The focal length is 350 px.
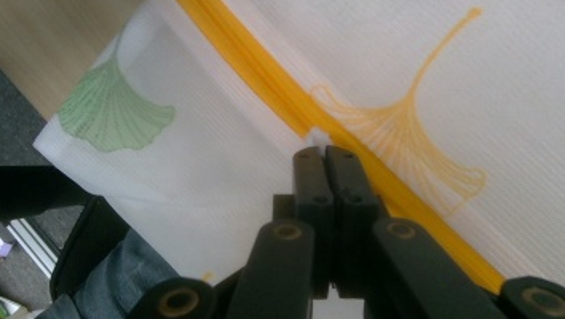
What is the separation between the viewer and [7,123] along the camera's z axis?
871mm

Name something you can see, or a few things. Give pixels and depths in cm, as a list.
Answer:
- zipper (248, 61): 11.5 cm

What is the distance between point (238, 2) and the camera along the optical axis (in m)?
0.12

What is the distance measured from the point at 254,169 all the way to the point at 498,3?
0.288 ft

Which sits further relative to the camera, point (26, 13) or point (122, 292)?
point (122, 292)

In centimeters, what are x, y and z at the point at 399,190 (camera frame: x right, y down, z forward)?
(3.7, 1.0, 10.8)

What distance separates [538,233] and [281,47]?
3.84 inches

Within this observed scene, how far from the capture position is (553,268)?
0.332 feet

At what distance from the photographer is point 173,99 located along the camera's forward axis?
0.12 m

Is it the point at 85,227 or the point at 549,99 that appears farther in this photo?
the point at 85,227

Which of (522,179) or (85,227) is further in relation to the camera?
(85,227)

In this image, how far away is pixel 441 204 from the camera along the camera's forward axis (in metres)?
0.11

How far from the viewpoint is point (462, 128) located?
0.10 m

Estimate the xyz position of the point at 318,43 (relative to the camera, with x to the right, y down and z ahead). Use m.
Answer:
(0.012, -0.038, 0.112)

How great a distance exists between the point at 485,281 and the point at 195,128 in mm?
102

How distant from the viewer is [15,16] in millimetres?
148

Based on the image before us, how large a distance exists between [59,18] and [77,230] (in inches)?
9.64

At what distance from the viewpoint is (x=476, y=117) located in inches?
3.99
